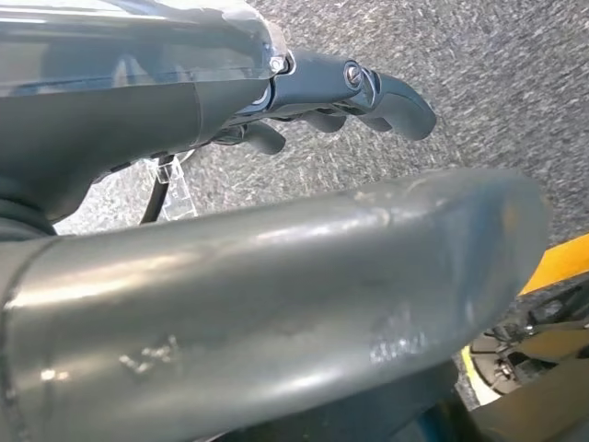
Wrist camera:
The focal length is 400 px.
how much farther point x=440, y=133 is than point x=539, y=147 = 7.8 cm
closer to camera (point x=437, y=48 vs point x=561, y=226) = point x=561, y=226
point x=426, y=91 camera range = 55.0 cm
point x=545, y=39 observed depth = 45.8 cm
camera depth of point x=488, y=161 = 49.6 cm
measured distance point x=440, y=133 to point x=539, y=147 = 12.7 cm
